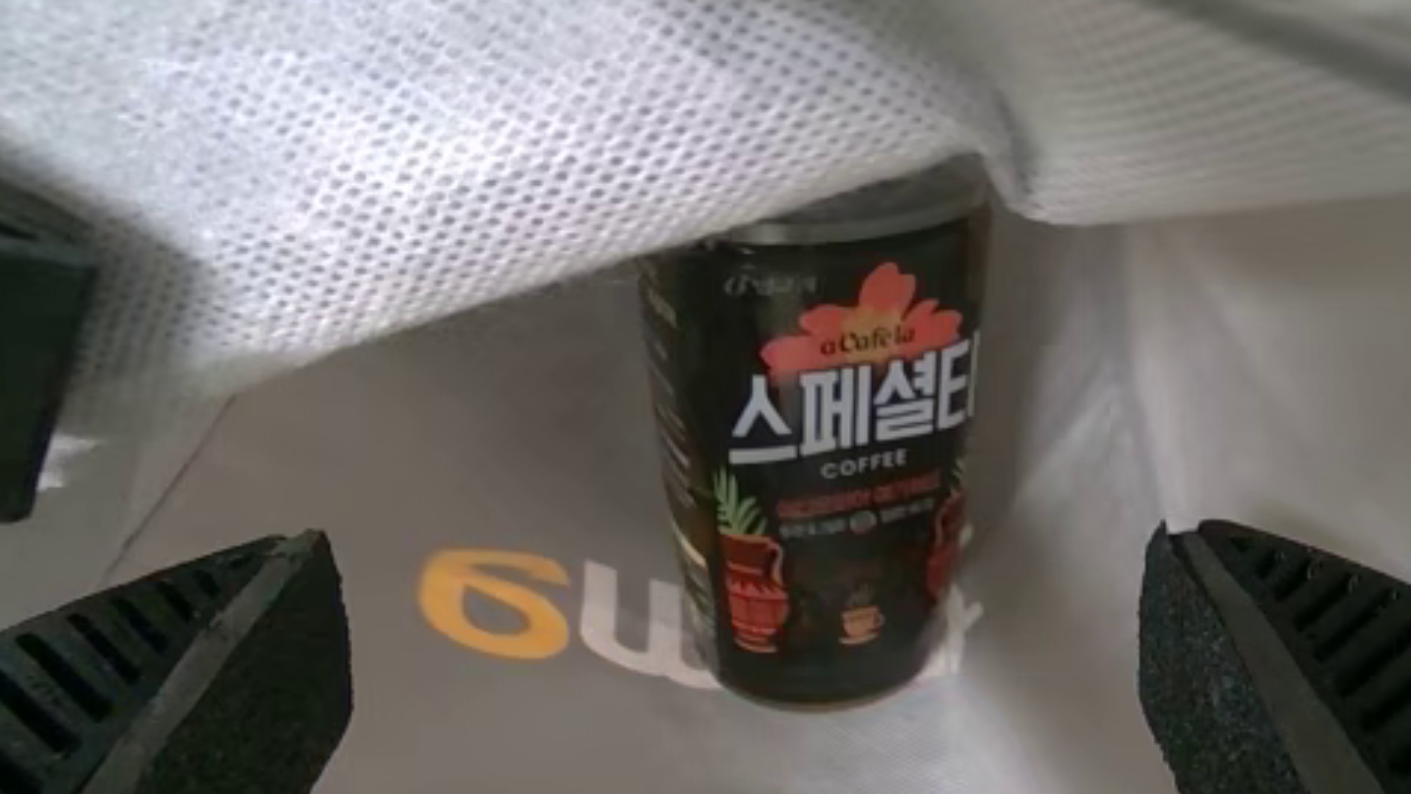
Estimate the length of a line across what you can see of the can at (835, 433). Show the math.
True size ≈ 6.5 cm
Edges: (659, 433), (966, 433)
Apparent size = 966 - 659 = 307 px
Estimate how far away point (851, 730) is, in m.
0.28
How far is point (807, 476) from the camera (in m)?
0.23
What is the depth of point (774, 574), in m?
0.25
